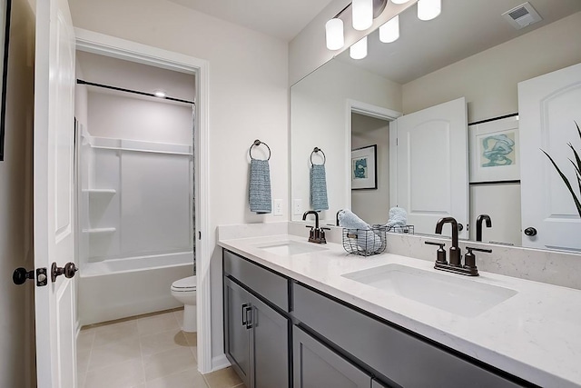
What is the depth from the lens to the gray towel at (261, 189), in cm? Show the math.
Edge pixels: (260, 159), (259, 213)
Real size parallel to the image plane ≈ 38.4 cm
Apparent size = sqrt((260 - 259)^2 + (213 - 159)^2) = 54 px
Focal length ≈ 280 px
Distance = focal length * real size / apparent size = 280 * 38.4 / 54 = 199.1 cm
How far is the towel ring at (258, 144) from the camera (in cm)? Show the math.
Edge pixels: (248, 150), (271, 150)
Real size parallel to the image plane ≈ 16.6 cm
Apparent size = 271 - 248 = 23 px
Distance = focal length * real size / apparent size = 280 * 16.6 / 23 = 202.1 cm
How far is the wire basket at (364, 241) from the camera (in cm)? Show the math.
Edge pixels: (342, 242), (386, 240)
Real size parallel to the image plane ≈ 21.8 cm
Apparent size = sqrt((386 - 342)^2 + (242 - 240)^2) = 44 px
Distance = focal length * real size / apparent size = 280 * 21.8 / 44 = 138.7 cm
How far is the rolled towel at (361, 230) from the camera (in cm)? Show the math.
Edge pixels: (342, 241), (382, 241)
Real size parallel to the image plane ≈ 19.5 cm
Apparent size = 382 - 342 = 40 px
Distance = focal length * real size / apparent size = 280 * 19.5 / 40 = 136.5 cm
